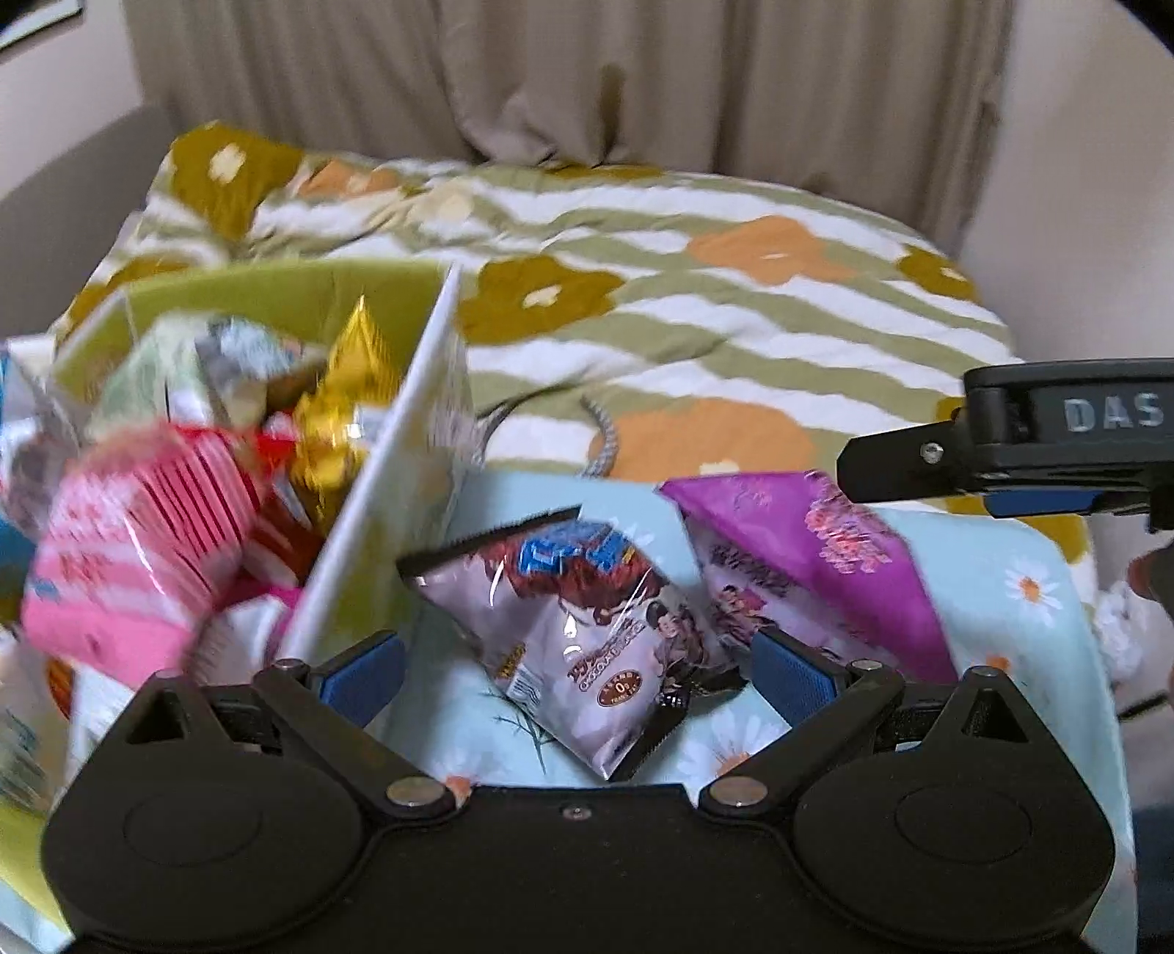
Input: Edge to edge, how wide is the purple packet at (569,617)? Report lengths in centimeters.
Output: About 10.2 cm across.
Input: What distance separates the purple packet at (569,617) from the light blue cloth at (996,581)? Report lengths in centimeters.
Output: Somewhere around 28.2 cm.
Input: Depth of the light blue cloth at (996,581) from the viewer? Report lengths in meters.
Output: Somewhere near 0.273 m.
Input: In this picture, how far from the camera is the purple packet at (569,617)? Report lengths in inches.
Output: It's roughly 7.9 in from the lens.
